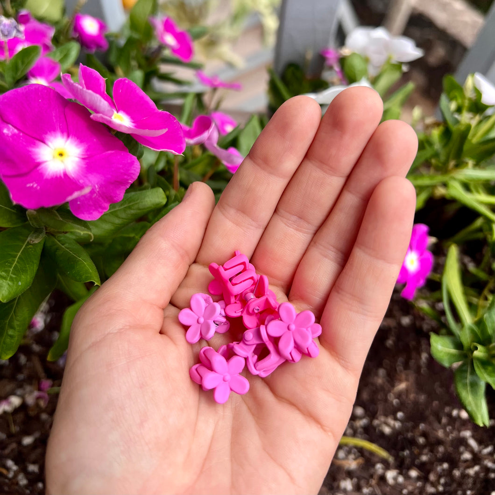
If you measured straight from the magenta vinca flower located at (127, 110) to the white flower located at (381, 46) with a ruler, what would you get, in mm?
About 188 mm
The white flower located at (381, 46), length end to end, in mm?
About 46 mm
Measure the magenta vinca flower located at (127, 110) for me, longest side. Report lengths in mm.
About 55 mm
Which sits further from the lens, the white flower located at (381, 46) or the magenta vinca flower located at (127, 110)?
The white flower
